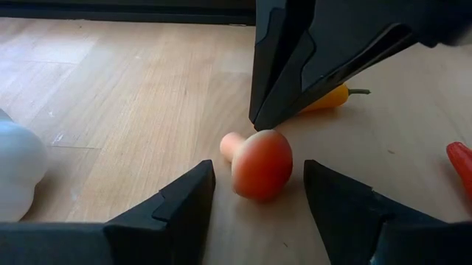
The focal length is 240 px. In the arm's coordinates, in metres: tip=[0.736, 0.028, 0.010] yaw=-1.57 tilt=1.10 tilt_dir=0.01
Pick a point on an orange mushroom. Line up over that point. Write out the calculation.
Orange mushroom: at (259, 163)
Spot straight below the gripper: (260, 176)
Error right in the image ≈ -0.002 m
Error up in the image ≈ -0.010 m (as if seen from straight overhead; perspective puts the point's pixel above the landing spot)
Image right, in the arm's axes = (cos(yaw), sin(yaw)) = (cos(-1.57), sin(-1.57)) = (0.001, -1.000)
Image up, in the arm's axes = (-sin(yaw), cos(yaw)) = (1.000, 0.001)
Move = error right × image right + error up × image up = -0.002 × (0.001, -1.000) + (-0.010) × (1.000, 0.001) = (-0.010, 0.002) m
Goal = tip + move = (0.736, 0.028) + (-0.010, 0.002) = (0.726, 0.030) m
Distance to move = √((-0.010)² + 0.002²) = 0.010 m
Lined up to begin with (within 0.02 m)? 0.010 < 0.02, so yes
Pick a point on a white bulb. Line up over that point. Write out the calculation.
White bulb: at (15, 171)
Spot straight below the gripper: (260, 176)
Error right in the image ≈ -0.094 m
Error up in the image ≈ -0.011 m (as if seen from straight overhead; perspective puts the point's pixel above the landing spot)
Image right, in the arm's axes = (cos(yaw), sin(yaw)) = (cos(-1.57), sin(-1.57)) = (0.001, -1.000)
Image up, in the arm's axes = (-sin(yaw), cos(yaw)) = (1.000, 0.001)
Move = error right × image right + error up × image up = -0.094 × (0.001, -1.000) + (-0.011) × (1.000, 0.001) = (-0.011, 0.094) m
Goal = tip + move = (0.736, 0.028) + (-0.011, 0.094) = (0.725, 0.122) m
Distance to move = √((-0.011)² + 0.094²) = 0.095 m
Lined up to begin with (within 0.02 m)? 0.095 ≥ 0.02, so no
